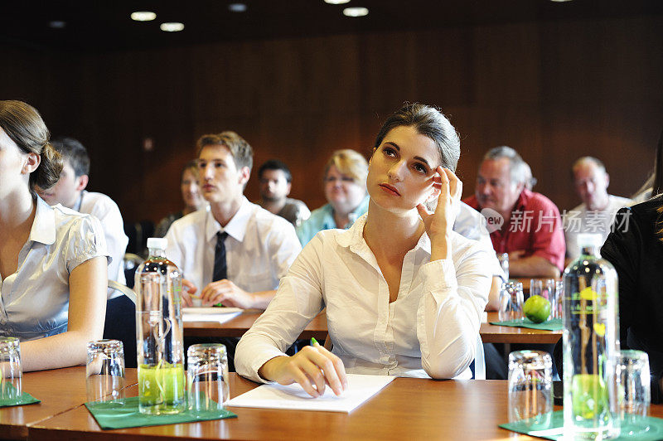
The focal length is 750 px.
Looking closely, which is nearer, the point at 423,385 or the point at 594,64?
the point at 423,385

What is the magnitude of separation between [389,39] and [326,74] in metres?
0.81

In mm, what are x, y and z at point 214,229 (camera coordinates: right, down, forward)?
(-623, 46, 3967)

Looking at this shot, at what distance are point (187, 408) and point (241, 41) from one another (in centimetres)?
762

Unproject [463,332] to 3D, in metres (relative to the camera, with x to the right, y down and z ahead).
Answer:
(0.33, 0.28, 1.84)

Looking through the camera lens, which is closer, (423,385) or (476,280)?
(423,385)

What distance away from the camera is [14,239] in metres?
2.25

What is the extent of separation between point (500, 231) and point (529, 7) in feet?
10.7

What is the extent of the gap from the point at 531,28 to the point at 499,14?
49 centimetres

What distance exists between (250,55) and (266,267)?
5263 mm

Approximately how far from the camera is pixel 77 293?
6.93ft

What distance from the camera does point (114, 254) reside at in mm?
3678

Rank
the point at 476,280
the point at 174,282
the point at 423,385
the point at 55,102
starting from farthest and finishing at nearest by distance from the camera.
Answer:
the point at 55,102 → the point at 476,280 → the point at 423,385 → the point at 174,282

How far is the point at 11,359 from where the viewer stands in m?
1.59

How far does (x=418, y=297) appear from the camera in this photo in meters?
2.09

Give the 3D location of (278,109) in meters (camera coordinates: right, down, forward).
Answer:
(-0.61, -1.28, 8.64)

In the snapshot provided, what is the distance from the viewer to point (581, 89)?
780cm

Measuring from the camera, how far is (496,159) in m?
5.18

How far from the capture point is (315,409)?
1.46 meters

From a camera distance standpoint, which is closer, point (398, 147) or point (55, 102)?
point (398, 147)

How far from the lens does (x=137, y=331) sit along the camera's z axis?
141 centimetres

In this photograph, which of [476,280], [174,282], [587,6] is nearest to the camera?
[174,282]

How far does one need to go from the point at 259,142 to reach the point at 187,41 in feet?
4.66
